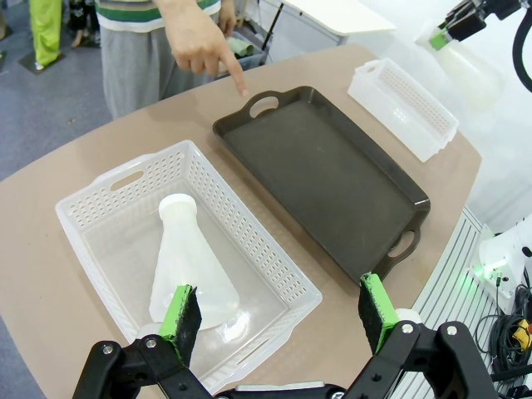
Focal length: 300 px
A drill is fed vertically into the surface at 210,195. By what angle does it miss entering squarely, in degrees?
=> ~86 degrees
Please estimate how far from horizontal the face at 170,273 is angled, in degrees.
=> ~19 degrees
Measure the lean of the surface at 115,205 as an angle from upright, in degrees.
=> ~7 degrees
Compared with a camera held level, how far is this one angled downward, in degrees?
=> ~55 degrees
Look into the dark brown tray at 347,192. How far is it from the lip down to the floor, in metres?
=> ~0.024 m
